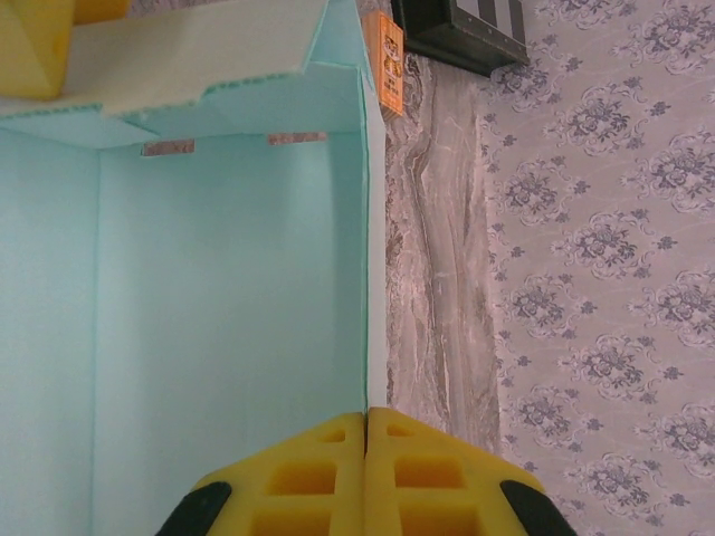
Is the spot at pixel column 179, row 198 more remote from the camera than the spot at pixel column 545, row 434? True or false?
false

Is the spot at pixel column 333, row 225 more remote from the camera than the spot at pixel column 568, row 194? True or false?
false

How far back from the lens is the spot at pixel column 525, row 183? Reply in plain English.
The distance from the camera to the spot at pixel column 525, row 183 comes out to 44.3 centimetres.

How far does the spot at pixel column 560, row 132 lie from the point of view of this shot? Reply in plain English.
The estimated depth of the spot at pixel column 560, row 132 from the camera is 41.9 centimetres.

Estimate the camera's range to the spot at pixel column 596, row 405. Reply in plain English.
The depth of the spot at pixel column 596, row 405 is 42.2 centimetres.

